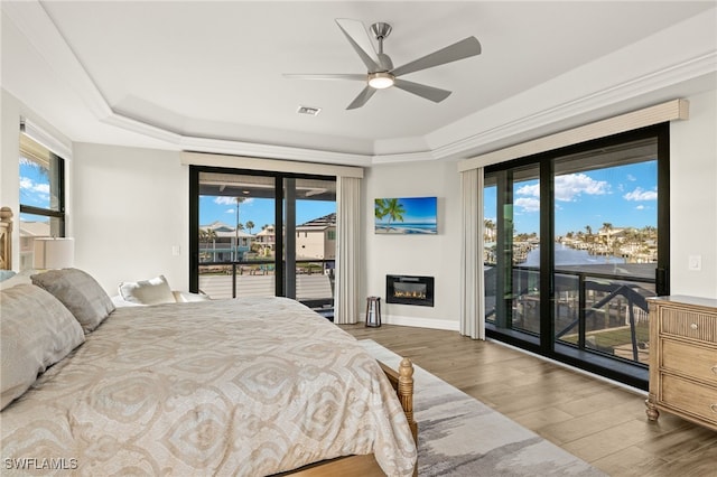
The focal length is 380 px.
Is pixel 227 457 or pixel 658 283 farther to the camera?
pixel 658 283

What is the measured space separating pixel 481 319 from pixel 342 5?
4118 millimetres

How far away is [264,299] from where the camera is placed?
336cm

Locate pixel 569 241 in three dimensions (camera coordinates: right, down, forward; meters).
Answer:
(2.25, 0.03, 4.08)

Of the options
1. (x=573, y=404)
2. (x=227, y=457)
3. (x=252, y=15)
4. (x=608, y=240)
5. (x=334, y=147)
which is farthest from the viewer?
(x=334, y=147)

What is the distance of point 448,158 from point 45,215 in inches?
188

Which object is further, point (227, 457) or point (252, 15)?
point (252, 15)

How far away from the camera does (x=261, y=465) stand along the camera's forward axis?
1.54 meters

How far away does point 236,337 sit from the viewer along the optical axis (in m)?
2.11

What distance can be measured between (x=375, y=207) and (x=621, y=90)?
3470 mm

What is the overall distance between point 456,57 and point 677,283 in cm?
256

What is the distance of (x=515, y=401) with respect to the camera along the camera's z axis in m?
3.15

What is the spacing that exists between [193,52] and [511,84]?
2.81m

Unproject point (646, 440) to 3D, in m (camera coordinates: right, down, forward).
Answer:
(1.91, 1.34, 2.54)

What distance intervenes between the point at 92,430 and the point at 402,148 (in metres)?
5.00

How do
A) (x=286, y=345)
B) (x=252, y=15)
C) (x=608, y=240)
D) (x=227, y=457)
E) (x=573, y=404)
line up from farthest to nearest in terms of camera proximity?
(x=608, y=240) → (x=573, y=404) → (x=252, y=15) → (x=286, y=345) → (x=227, y=457)

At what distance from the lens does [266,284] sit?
561 centimetres

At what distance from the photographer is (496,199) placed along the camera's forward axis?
504cm

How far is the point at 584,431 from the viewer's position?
2.65 meters

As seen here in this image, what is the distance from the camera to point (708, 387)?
253 cm

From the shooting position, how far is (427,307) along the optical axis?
576 cm

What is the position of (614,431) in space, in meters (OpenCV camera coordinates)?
(1.77, 1.34, 2.65)

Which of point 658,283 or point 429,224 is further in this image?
point 429,224
